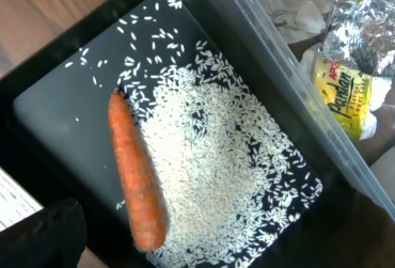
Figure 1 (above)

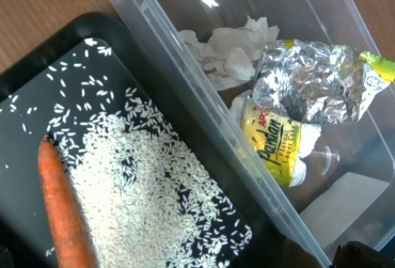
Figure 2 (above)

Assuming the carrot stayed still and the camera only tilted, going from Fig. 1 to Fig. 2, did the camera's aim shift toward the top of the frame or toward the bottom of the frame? Toward the top of the frame
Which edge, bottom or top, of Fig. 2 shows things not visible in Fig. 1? Top
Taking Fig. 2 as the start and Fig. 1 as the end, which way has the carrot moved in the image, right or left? Right
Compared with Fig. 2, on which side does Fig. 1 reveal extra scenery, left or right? Left
